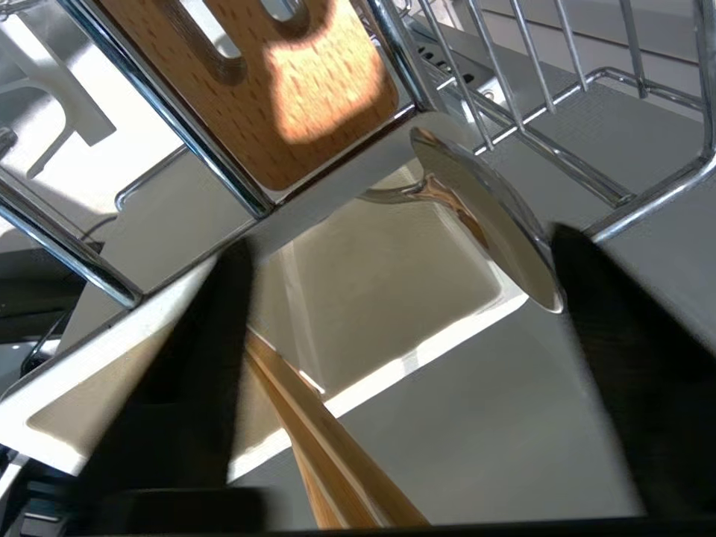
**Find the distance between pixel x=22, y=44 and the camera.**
0.586 m

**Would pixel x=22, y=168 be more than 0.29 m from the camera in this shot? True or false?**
True

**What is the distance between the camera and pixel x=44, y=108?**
0.631 m

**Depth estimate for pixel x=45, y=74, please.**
0.609 m

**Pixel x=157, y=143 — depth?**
0.689 m

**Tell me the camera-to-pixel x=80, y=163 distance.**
0.680 m

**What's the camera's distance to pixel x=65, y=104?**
0.632 m

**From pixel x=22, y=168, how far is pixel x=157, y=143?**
0.184 m

